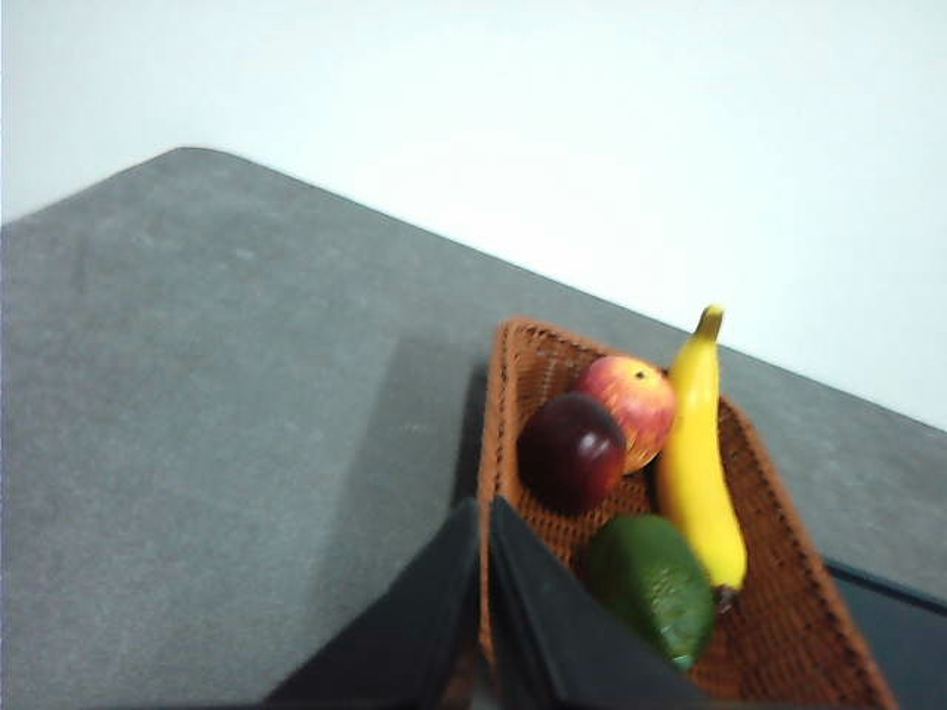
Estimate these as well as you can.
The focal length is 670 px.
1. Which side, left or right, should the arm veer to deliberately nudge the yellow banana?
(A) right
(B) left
A
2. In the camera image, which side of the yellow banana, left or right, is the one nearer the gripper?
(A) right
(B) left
B
